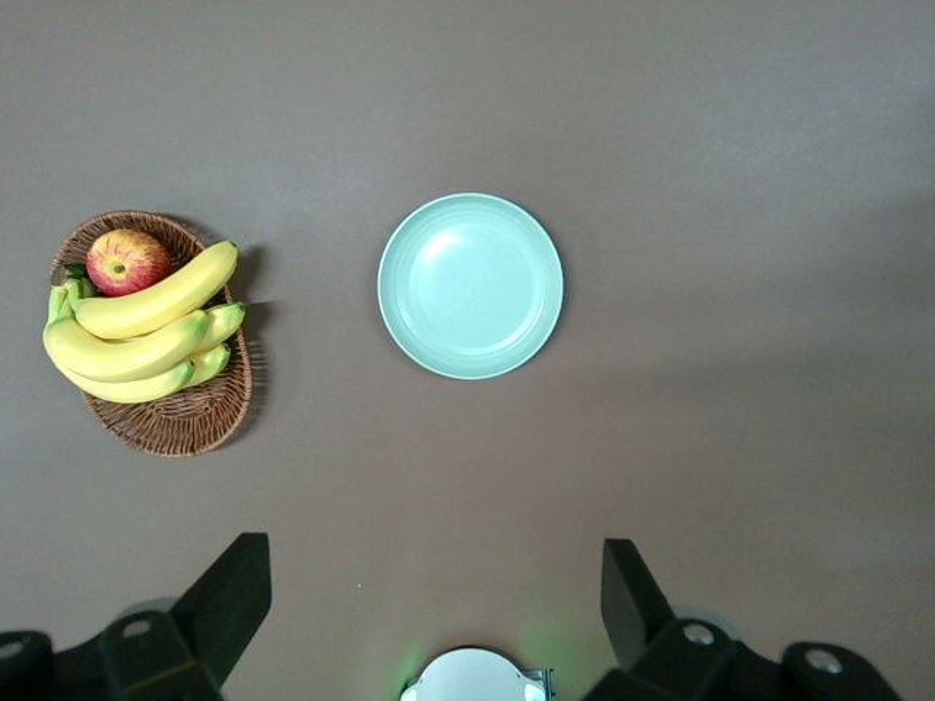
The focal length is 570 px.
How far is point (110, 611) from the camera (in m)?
0.739
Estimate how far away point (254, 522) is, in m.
0.702
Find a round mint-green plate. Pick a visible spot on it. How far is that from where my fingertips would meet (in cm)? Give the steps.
Where the fingertips would meet: pixel (436, 570), depth ≈ 16.4 cm
Round mint-green plate: pixel (469, 281), depth ≈ 62.3 cm
Ahead = object depth − fingertip depth = 62.3 − 16.4 = 45.9 cm
Right of the fingertips ≈ 0.8 cm
Down from the fingertips ≈ -14.5 cm
Straight-line distance = √(ahead² + right² + down²) = √(45.9² + 0.8² + (-14.5)²) = 48.1 cm
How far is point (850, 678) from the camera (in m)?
0.092
